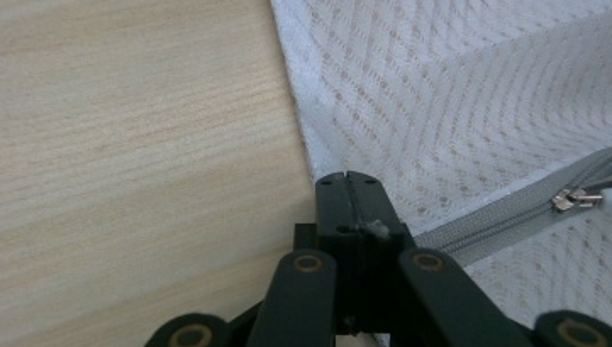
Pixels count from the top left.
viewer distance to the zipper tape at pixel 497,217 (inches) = 4.1
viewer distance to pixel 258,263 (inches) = 4.4
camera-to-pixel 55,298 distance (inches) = 4.0
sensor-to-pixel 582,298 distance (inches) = 4.4
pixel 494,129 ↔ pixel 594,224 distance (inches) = 1.8
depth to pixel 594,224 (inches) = 4.5
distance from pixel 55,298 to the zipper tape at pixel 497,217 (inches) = 5.0
